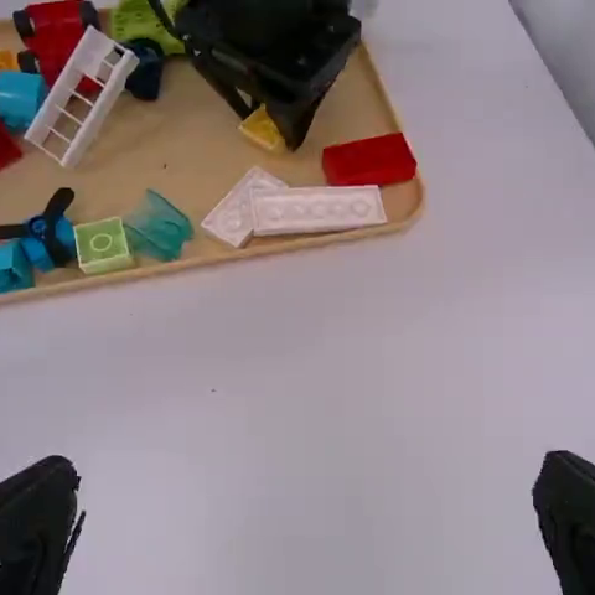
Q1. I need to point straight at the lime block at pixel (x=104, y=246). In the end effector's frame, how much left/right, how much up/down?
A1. 5.3in left and 1.3in down.

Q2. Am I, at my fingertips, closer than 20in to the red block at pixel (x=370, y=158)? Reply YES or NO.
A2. YES.

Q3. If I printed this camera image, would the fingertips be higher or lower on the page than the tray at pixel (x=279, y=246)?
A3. Lower.

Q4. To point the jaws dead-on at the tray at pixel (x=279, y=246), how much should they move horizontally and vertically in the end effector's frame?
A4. 0.8in left and 1.6in down.

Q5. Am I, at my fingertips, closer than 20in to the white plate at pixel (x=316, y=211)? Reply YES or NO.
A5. YES.

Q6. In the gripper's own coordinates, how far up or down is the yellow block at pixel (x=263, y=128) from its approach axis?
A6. 1.2in up.

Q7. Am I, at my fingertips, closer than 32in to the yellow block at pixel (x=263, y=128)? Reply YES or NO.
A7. YES.

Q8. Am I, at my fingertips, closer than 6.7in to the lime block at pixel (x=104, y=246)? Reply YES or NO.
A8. NO.

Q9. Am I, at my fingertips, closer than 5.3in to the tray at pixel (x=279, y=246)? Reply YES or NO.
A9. NO.

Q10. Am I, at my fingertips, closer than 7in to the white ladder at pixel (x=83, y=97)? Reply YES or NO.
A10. NO.

